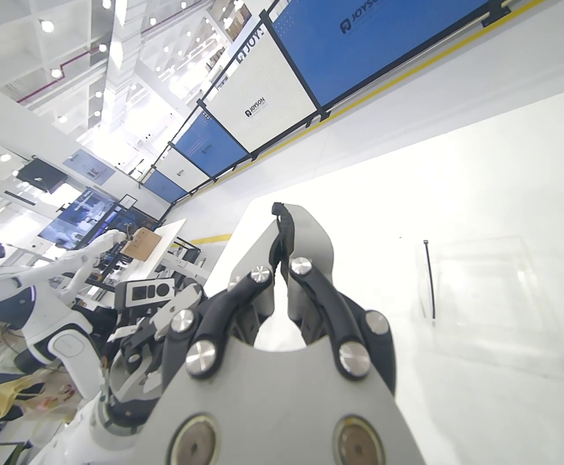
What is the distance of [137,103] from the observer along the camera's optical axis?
438.0 cm

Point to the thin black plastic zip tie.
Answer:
(431, 284)

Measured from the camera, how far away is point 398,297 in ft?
0.885

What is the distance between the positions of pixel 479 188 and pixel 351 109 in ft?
7.035

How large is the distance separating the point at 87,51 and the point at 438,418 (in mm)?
5992

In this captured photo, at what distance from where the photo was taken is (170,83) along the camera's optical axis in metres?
4.339

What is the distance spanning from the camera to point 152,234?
63.45 inches

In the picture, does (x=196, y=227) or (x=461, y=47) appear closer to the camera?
(x=461, y=47)

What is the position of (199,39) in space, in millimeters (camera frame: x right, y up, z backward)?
(-1862, 4013, -4302)

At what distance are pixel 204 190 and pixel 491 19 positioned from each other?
13.819 ft

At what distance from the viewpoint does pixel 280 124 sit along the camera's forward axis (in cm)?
266.6

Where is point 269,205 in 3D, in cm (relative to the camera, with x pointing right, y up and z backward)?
(-4.7, 5.8, -66.9)

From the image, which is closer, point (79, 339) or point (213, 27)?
point (79, 339)

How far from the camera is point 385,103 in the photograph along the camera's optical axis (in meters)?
1.734

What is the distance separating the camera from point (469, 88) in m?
1.248

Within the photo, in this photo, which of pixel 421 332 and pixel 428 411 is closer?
pixel 428 411

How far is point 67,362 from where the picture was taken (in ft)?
4.265

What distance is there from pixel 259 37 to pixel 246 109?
2.589 feet
